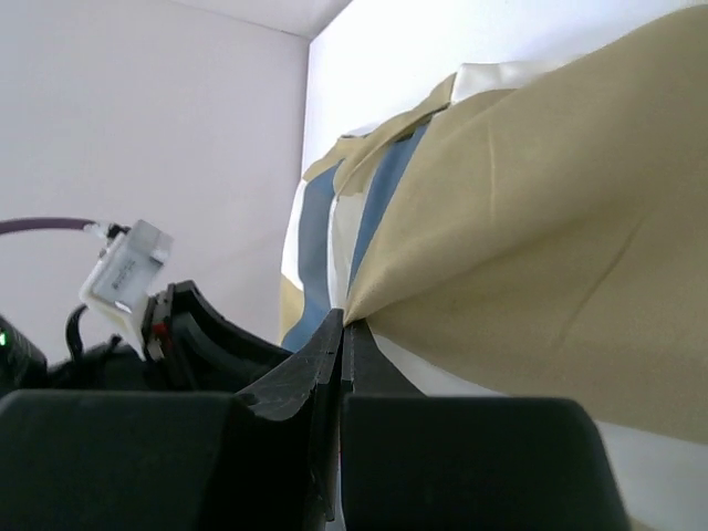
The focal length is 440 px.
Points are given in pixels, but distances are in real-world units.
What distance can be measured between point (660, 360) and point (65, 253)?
2.784 feet

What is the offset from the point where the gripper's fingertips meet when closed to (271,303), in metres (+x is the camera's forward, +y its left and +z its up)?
(0.755, 0.176, -0.065)

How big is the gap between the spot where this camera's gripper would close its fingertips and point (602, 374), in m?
0.124

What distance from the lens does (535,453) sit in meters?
0.031

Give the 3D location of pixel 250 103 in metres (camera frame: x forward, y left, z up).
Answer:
(0.848, 0.212, 0.313)

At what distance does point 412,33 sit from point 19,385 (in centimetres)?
51.8

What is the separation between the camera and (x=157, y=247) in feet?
0.823

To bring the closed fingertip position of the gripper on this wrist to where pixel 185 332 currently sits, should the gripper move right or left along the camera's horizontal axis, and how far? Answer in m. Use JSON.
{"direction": "left", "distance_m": 0.101}

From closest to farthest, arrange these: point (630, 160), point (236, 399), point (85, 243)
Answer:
point (236, 399) < point (630, 160) < point (85, 243)

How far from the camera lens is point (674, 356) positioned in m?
0.180

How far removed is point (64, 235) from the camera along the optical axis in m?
0.741

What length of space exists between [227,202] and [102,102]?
26.4cm

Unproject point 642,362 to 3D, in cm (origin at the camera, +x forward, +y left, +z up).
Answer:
(18.4, -12.2, -4.3)

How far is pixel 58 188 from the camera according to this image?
71.8 cm

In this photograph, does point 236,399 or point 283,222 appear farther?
point 283,222

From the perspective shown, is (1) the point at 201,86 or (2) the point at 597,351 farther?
(1) the point at 201,86

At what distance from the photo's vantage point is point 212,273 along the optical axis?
0.847 m

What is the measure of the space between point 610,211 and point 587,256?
2.1 cm

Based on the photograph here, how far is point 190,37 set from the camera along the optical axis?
0.786 metres

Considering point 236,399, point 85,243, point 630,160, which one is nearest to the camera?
point 236,399

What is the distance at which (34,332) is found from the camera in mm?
737

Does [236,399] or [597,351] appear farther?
[597,351]

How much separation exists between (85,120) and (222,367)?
662 mm

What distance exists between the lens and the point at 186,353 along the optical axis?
270 millimetres

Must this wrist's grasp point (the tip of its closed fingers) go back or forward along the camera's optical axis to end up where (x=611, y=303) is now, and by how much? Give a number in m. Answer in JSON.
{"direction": "forward", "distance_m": 0.040}

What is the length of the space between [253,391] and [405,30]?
565 millimetres

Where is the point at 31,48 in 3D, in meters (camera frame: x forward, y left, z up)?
(0.685, 0.518, 0.341)
